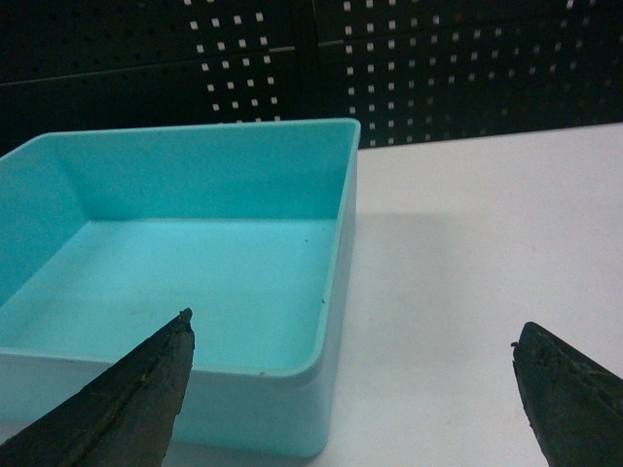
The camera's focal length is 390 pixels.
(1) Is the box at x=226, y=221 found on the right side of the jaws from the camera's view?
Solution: No
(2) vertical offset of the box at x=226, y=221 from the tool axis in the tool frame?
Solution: 12.0 cm down
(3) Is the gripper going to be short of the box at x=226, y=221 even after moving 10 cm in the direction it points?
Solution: Yes
